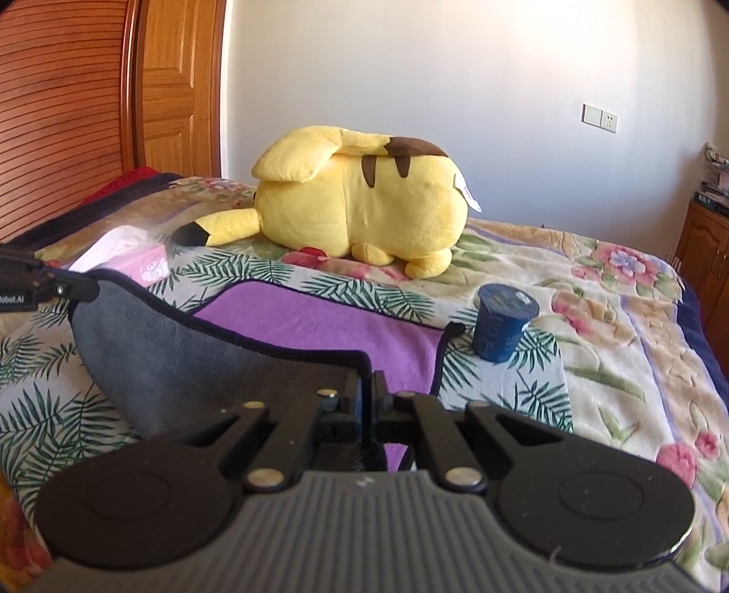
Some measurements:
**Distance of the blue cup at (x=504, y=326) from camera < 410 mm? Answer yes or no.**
Yes

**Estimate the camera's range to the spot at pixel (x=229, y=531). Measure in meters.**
0.041 m

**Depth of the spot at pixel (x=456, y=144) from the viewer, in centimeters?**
132.6 cm

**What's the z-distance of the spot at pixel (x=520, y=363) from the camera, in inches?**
13.3 in

